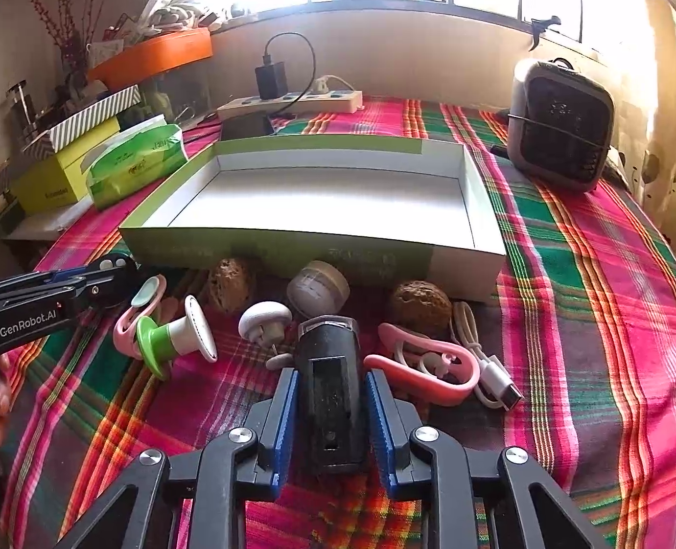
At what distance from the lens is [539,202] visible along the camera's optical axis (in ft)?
0.762

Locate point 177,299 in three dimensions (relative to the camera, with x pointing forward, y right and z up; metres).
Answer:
(0.169, -0.100, -0.014)

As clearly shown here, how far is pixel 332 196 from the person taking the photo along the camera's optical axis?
23.2cm

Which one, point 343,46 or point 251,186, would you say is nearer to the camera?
point 251,186

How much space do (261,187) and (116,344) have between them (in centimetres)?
17.7

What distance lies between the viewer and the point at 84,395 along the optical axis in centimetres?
12.1

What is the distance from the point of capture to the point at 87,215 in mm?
284

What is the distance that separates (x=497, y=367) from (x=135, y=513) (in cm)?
13.4

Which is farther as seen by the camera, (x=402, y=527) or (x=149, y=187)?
(x=149, y=187)

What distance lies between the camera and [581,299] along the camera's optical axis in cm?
15.0

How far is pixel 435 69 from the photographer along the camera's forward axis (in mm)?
470

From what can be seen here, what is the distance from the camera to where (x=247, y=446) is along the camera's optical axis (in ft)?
0.225

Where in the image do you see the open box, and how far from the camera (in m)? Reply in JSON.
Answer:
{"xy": [488, 263], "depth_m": 0.133}

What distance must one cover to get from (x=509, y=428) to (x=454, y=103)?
60.0cm

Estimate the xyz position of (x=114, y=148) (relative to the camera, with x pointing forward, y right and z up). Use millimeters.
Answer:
(264, -264, 160)

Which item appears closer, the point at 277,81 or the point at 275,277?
the point at 275,277

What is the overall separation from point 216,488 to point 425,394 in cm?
8.5

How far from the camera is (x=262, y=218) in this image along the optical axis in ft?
0.715
